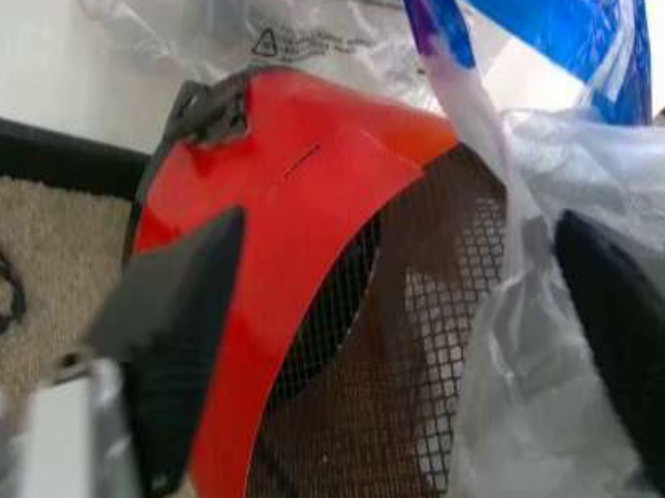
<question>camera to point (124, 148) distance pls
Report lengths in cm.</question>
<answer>48</answer>
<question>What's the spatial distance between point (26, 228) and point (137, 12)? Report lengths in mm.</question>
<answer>223</answer>
